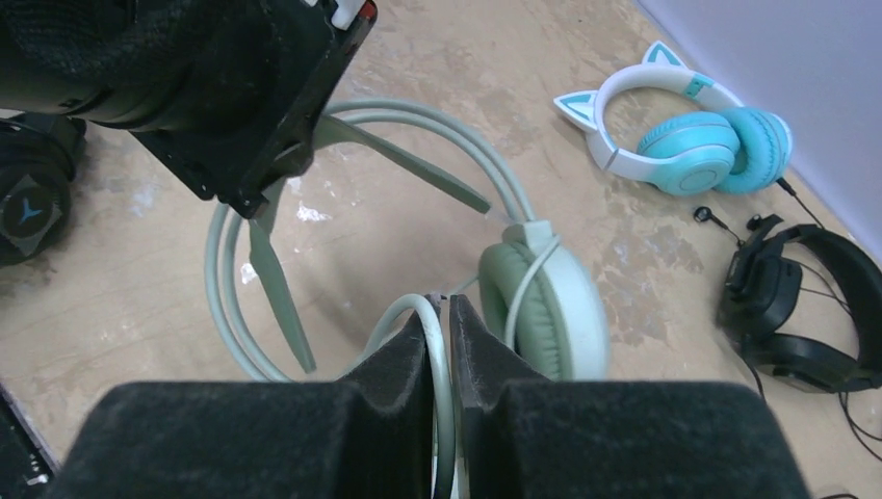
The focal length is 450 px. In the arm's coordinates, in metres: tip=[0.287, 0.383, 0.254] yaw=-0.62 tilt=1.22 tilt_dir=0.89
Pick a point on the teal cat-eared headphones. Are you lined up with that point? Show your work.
Teal cat-eared headphones: at (721, 148)
Going straight down, the gripper lands at: (397, 363)
Error right in the image ≈ 0.278 m
Error up in the image ≈ 0.186 m
Image right, in the arm's axes = (cos(yaw), sin(yaw)) = (cos(-0.62), sin(-0.62)) = (0.814, -0.581)
Image up, in the arm's axes = (-sin(yaw), cos(yaw)) = (0.581, 0.814)
Move = error right × image right + error up × image up = 0.278 × (0.814, -0.581) + 0.186 × (0.581, 0.814) = (0.334, -0.010) m
Target = tip + move = (0.287, 0.383) + (0.334, -0.010) = (0.621, 0.373) m
Distance to move = √(0.334² + (-0.010)²) = 0.334 m
Lined up (within 0.02 m)? 0.334 ≥ 0.02, so no
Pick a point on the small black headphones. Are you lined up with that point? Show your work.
Small black headphones: at (763, 280)
Going straight down, the gripper lands at: (397, 363)
Error right in the image ≈ 0.313 m
Error up in the image ≈ 0.070 m
Image right, in the arm's axes = (cos(yaw), sin(yaw)) = (cos(-0.62), sin(-0.62)) = (0.814, -0.581)
Image up, in the arm's axes = (-sin(yaw), cos(yaw)) = (0.581, 0.814)
Move = error right × image right + error up × image up = 0.313 × (0.814, -0.581) + 0.070 × (0.581, 0.814) = (0.295, -0.125) m
Target = tip + move = (0.287, 0.383) + (0.295, -0.125) = (0.582, 0.258) m
Distance to move = √(0.295² + (-0.125)²) = 0.320 m
Lined up (within 0.02 m)? 0.320 ≥ 0.02, so no
